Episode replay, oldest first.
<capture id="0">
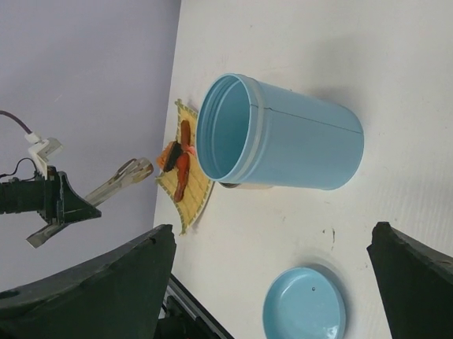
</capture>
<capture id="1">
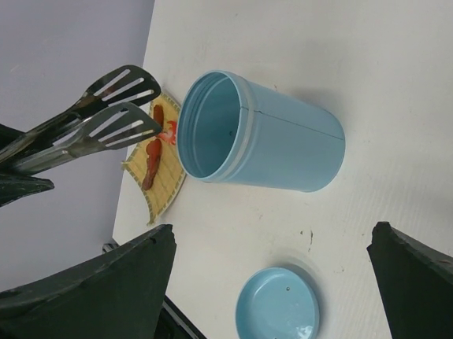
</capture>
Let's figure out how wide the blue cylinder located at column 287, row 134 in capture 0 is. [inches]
3.8 inches
